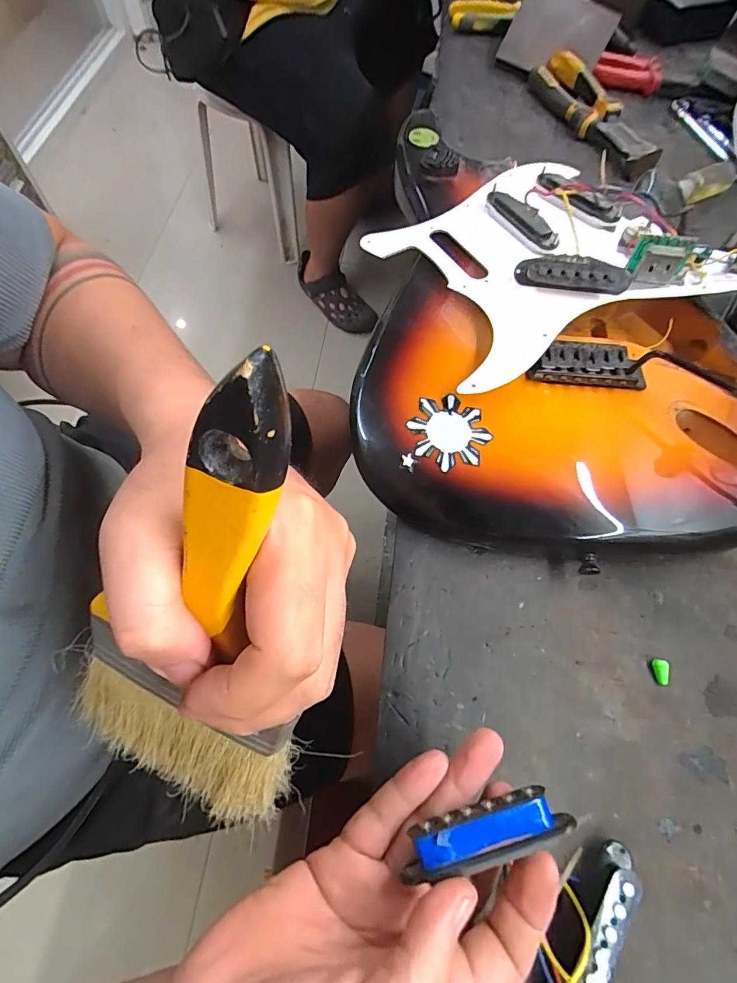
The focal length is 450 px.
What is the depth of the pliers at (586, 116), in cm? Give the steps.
Opposite edges: (545, 64), (646, 172)
Real size parallel to the image plane: about 17.6 cm
Apparent size = sqrt((646 - 545)^2 + (172 - 64)^2) = 148 px
Depth = focal length * real size / apparent size = 450 * 17.6 / 148 = 53.5 cm
